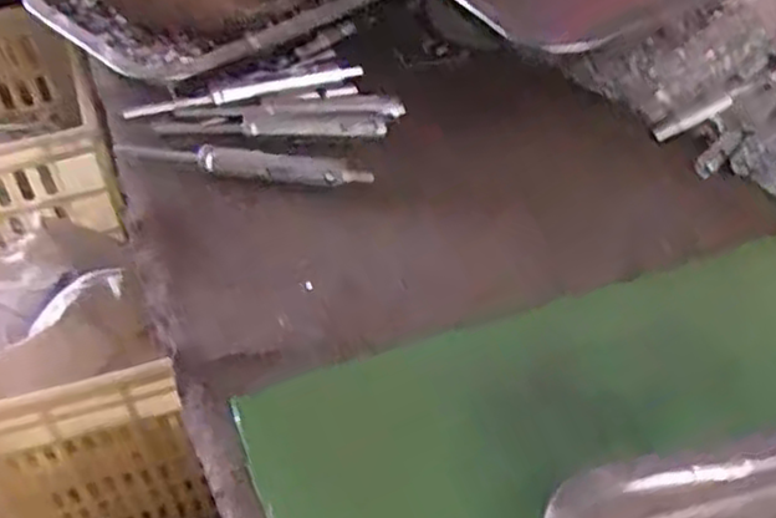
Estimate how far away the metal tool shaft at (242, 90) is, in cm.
59.1
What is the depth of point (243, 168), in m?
0.534
